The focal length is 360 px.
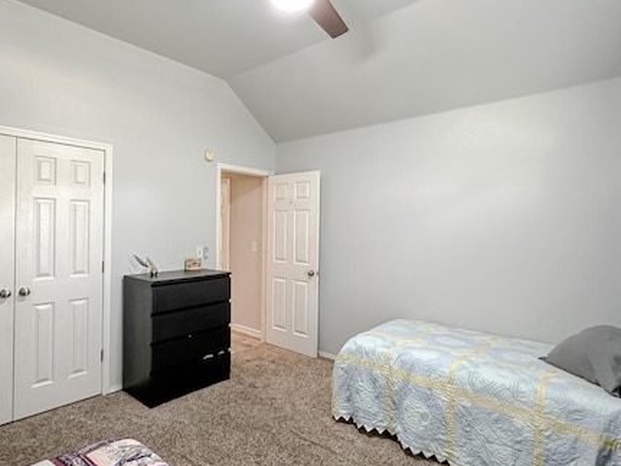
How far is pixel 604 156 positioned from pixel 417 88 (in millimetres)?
1405

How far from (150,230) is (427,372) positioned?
2.48 m

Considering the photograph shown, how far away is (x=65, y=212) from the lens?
2.61m

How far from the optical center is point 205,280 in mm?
3104

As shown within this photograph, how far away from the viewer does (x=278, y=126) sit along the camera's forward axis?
4.15m

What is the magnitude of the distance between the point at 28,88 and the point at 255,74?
1.94m

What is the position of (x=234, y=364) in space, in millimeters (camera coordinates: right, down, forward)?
(-791, 1313, 3635)

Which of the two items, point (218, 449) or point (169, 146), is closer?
point (218, 449)

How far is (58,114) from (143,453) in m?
2.50

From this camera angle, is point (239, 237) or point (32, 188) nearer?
point (32, 188)

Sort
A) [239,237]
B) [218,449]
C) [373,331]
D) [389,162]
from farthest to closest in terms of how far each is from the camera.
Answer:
[239,237] → [389,162] → [373,331] → [218,449]

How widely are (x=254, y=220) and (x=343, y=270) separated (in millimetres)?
1379

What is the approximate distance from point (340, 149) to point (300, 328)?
202cm

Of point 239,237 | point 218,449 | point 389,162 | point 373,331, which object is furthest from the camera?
point 239,237

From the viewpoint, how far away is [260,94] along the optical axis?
3.79m

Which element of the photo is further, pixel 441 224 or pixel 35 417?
pixel 441 224

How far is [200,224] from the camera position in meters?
3.58

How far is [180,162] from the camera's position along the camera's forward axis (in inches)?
133

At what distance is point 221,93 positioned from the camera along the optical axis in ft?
12.3

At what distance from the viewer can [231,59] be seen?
3295 mm

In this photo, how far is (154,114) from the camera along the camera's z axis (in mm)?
3157

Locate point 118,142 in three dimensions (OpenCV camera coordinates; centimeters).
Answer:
(-162, -77, 291)

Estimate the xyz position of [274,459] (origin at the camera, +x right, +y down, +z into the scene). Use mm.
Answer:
(-229, 1343, 2187)
